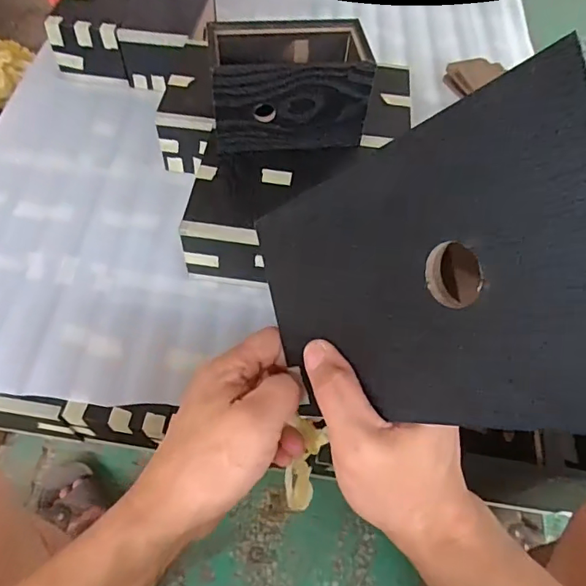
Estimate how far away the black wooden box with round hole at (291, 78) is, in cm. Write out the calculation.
Edge pixels: (211, 77), (374, 77)
Actual span ≈ 23.2 cm
Span in the image = 374 − 211 = 163 px
Focal length ≈ 490 px
Depth = focal length × actual span ÷ span in the image = 490 × 23.2 ÷ 163 = 69.7 cm
